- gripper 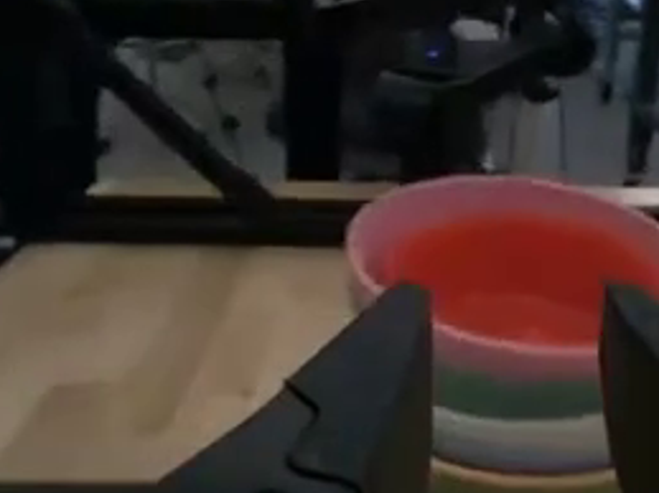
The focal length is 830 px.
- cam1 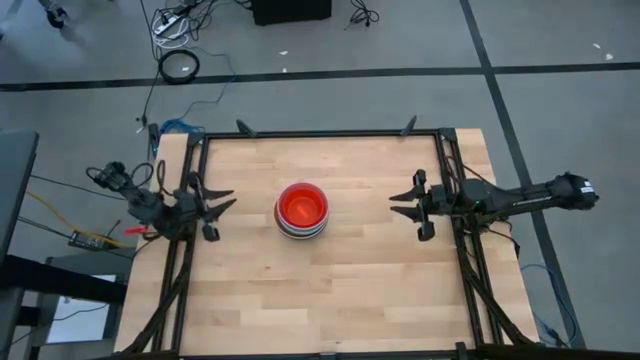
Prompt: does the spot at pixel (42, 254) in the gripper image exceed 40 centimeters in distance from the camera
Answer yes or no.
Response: yes

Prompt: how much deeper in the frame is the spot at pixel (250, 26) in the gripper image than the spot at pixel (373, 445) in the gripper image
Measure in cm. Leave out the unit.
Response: 97.3

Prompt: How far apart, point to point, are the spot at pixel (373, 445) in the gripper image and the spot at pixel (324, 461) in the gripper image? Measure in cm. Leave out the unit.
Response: 0.5

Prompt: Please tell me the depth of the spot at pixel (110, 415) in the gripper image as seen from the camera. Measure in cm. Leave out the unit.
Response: 51.8

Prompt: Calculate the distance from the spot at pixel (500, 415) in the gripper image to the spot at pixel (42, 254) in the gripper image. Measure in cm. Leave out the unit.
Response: 54.4

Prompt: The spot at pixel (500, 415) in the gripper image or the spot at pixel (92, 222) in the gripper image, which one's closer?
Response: spot at pixel (500, 415) in the gripper image

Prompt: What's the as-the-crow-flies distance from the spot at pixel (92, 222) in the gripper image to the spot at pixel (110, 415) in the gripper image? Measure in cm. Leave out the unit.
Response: 30.0

